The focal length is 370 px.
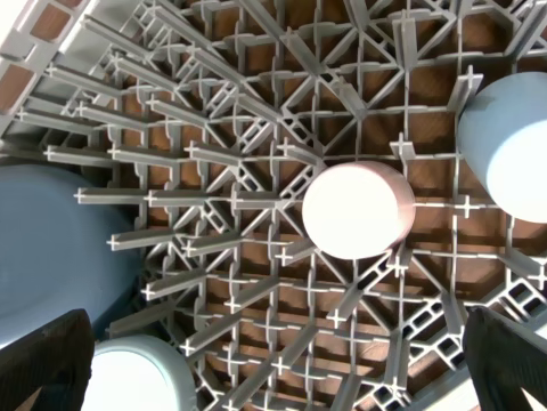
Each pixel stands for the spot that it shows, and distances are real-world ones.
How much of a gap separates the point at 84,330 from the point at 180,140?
0.32 meters

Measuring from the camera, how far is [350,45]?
12.41 inches

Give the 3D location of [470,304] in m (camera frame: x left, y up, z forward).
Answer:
(-0.153, -0.077, 0.283)

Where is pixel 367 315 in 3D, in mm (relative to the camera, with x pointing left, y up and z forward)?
(-80, -94, 314)

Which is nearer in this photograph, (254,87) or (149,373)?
(149,373)

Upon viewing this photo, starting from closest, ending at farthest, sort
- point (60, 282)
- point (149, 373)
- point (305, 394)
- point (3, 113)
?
point (149, 373) → point (60, 282) → point (305, 394) → point (3, 113)

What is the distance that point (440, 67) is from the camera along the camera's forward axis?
11.41 inches

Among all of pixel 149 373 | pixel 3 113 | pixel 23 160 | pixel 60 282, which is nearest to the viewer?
pixel 149 373

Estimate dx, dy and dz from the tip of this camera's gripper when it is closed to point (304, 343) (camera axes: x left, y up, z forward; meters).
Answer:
(-0.023, -0.073, 0.194)

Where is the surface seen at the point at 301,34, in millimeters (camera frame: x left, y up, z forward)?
(-25, 150, 323)

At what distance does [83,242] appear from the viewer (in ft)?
1.05

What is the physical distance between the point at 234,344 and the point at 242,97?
0.23m

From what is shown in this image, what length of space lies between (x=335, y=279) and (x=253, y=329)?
99mm

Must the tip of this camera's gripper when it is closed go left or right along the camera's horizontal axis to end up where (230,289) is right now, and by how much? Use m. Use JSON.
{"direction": "left", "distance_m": 0.041}

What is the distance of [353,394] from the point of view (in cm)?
29.3

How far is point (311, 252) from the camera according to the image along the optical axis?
31.5cm

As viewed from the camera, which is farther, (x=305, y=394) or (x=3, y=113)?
(x=3, y=113)

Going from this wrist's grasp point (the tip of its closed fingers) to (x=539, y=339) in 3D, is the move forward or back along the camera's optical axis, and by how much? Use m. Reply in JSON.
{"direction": "back", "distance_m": 0.025}

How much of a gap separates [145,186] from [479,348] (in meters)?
0.37

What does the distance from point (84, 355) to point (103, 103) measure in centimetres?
39.2

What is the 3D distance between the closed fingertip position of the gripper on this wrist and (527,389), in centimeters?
5.3

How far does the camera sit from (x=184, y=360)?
0.32 m

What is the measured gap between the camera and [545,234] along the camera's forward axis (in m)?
0.27

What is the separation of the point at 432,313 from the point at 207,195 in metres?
0.22

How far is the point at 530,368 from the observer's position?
6.8 centimetres

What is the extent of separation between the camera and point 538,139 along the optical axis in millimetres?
179

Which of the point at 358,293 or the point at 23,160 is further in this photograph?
the point at 23,160
